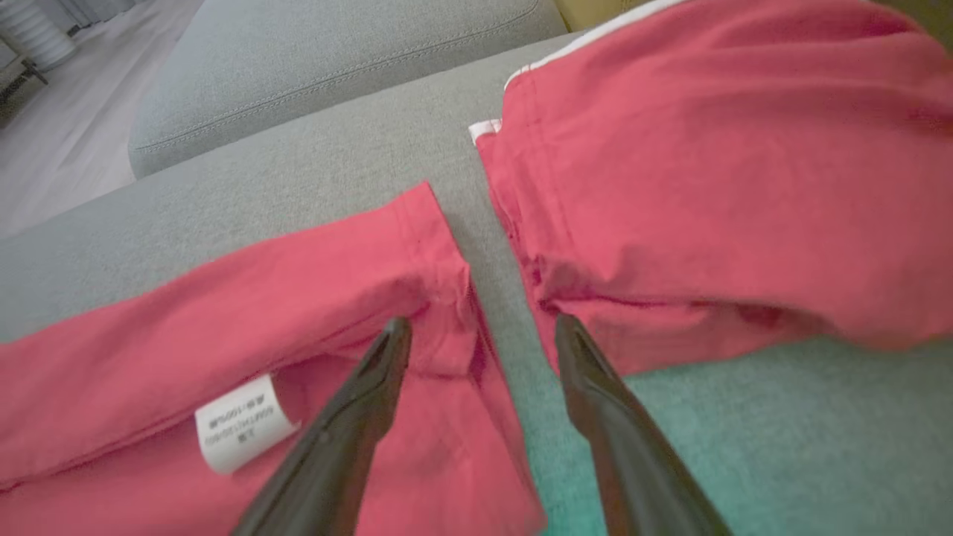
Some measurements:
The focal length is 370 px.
| width across the white care label | 26 millimeters. |
